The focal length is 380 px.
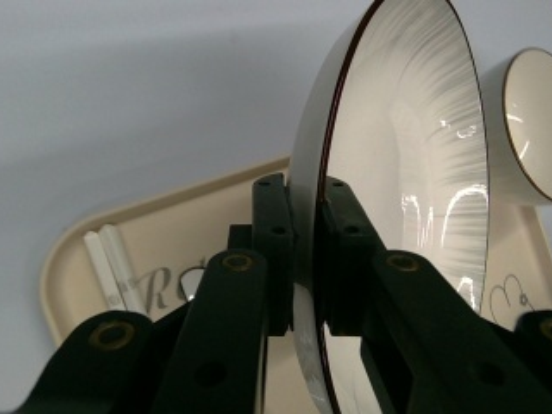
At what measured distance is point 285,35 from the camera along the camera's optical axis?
0.820ft

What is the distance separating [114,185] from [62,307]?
0.064 meters

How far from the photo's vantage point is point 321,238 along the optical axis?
8.9cm

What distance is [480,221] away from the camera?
202 millimetres

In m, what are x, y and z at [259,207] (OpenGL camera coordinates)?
(-0.004, 0.000, -0.093)

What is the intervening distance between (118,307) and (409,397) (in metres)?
0.160

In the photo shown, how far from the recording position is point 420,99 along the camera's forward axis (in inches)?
7.22

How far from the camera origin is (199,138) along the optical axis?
8.54 inches

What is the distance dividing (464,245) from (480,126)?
0.063 metres

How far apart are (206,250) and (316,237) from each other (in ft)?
0.426

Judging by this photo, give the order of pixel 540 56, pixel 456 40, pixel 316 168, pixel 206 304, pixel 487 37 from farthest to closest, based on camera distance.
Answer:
pixel 487 37
pixel 540 56
pixel 456 40
pixel 316 168
pixel 206 304

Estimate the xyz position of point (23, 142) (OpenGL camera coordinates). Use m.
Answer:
(-0.121, 0.031, -0.177)

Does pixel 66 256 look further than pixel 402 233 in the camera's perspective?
No

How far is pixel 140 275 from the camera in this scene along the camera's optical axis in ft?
0.629

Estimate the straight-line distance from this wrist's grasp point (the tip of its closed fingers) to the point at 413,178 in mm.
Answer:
105

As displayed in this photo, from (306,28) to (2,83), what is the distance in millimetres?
184

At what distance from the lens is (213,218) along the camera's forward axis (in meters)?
0.212

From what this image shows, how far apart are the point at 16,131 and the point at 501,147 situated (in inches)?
11.26

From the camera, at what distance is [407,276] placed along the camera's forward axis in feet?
0.230

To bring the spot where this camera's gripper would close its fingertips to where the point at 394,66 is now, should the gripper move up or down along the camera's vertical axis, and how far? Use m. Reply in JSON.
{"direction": "up", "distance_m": 0.071}

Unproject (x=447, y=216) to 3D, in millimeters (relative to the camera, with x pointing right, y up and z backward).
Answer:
(92, -5, -201)

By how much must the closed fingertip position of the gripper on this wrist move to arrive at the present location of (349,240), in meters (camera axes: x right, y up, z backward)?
(0.007, 0.000, 0.035)

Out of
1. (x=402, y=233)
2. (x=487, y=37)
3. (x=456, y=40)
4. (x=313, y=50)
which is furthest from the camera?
(x=487, y=37)

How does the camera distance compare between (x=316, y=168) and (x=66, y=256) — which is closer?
(x=316, y=168)

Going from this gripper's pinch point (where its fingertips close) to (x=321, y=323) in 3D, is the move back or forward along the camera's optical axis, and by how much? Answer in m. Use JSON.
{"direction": "back", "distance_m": 0.026}

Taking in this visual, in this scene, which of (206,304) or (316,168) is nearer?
(206,304)

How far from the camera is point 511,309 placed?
329 millimetres
